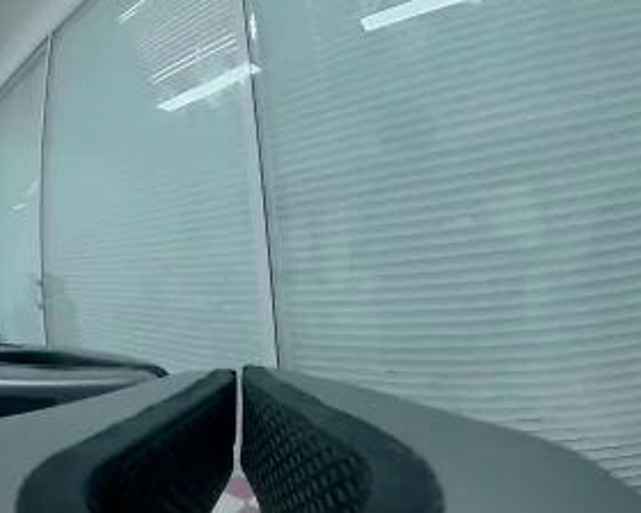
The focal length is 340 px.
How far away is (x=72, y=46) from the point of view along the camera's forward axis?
102.7 cm

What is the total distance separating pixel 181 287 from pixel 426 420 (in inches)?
32.77

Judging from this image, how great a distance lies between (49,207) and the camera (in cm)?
109.6

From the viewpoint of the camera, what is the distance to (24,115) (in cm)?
121.8

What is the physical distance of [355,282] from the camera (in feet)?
2.194

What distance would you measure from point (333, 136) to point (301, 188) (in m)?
0.125

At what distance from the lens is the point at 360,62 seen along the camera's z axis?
0.627 m

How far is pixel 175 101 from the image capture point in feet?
2.655

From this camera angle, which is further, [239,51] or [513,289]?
[239,51]

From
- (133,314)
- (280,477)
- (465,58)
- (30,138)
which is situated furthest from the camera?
(30,138)

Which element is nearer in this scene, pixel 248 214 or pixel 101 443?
pixel 101 443

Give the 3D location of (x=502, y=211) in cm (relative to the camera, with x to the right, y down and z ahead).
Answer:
(30.5, -6.6, 56.2)

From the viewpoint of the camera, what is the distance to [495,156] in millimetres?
557

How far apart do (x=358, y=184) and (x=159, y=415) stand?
608mm

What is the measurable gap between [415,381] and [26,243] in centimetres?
159.0

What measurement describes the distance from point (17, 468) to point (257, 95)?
79.0 centimetres

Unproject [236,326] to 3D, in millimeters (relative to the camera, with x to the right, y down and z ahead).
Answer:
(-185, 162, 773)

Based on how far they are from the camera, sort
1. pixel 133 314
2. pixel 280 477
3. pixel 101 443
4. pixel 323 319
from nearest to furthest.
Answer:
pixel 101 443, pixel 280 477, pixel 323 319, pixel 133 314

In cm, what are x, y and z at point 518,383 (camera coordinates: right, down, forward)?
(33.8, 21.9, 56.7)

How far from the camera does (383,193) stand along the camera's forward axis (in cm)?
63.5

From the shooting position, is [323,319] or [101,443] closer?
[101,443]

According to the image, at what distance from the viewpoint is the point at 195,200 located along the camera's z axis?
0.797 m

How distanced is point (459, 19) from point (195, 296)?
2.716ft
